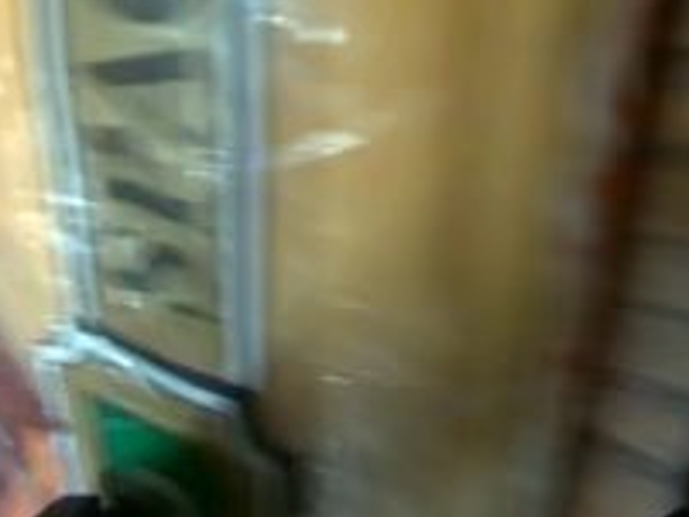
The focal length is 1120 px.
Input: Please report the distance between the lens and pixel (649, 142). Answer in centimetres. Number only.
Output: 8.7
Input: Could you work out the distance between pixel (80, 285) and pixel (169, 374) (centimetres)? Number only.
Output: 1.0
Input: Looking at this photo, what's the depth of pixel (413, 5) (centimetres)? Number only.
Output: 6.3
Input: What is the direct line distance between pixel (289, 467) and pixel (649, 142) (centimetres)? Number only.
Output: 3.8
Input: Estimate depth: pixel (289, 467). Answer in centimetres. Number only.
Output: 8.5
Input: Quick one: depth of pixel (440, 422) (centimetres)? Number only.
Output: 8.2
